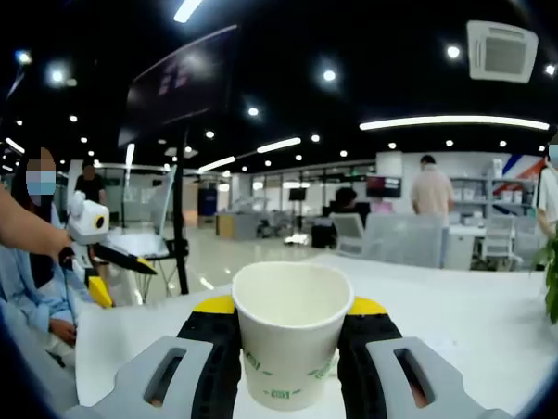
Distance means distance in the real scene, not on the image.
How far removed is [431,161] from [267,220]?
15.194 ft

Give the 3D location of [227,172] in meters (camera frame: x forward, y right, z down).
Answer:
(5.719, -1.552, -1.099)

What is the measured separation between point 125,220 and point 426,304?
249.79 inches

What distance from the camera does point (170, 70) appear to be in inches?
19.49

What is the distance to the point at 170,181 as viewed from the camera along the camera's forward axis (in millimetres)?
490

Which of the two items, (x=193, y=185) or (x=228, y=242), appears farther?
(x=193, y=185)

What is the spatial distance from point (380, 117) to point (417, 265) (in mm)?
3367

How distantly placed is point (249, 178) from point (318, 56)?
13.870ft

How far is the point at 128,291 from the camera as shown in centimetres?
154.5

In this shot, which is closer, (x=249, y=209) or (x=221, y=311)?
(x=221, y=311)

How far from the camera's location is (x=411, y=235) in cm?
85.0

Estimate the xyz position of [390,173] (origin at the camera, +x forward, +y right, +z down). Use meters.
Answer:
(4.433, 2.869, -0.926)

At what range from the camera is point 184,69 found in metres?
0.472

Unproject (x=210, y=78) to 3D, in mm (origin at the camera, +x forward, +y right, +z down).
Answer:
(442, -197, -370)

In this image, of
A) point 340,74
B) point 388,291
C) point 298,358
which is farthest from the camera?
point 340,74

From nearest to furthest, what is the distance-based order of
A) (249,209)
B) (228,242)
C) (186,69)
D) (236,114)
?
(186,69) → (236,114) → (228,242) → (249,209)

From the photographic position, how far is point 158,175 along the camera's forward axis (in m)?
5.368

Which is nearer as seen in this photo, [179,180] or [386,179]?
[179,180]

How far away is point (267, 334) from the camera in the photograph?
65 mm

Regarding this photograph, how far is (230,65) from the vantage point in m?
0.424

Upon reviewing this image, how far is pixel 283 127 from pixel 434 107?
3.167 m

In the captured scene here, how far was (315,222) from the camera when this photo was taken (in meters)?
4.824

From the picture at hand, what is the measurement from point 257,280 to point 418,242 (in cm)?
102.0
